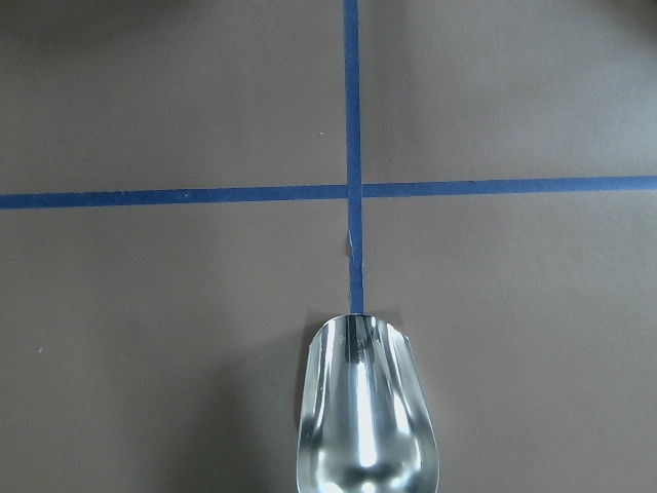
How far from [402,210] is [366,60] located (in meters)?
0.109

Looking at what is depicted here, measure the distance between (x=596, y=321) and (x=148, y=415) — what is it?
34.2cm

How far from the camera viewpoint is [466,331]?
0.355 metres

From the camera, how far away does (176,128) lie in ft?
1.081

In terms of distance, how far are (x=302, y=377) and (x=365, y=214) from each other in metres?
0.128

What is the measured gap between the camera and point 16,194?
32.5 centimetres

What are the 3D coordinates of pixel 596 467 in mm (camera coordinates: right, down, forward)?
(210, 175, 371)

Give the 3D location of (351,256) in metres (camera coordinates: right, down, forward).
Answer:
(0.016, 0.008, 0.345)

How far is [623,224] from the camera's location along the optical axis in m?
0.358

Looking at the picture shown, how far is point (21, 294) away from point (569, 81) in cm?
42.0

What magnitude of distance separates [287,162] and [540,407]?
0.872ft

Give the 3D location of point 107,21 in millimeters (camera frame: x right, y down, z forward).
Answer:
(-151, -152, 321)

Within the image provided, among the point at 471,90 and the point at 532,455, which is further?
the point at 532,455

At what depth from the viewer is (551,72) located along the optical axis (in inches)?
13.60

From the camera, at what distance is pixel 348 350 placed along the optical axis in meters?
0.336

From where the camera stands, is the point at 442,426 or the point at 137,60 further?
the point at 442,426

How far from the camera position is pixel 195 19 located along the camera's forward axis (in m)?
0.325

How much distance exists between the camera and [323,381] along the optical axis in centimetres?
33.2

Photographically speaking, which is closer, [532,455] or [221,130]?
[221,130]

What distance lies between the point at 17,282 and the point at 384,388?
266 millimetres

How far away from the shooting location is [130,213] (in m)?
0.332
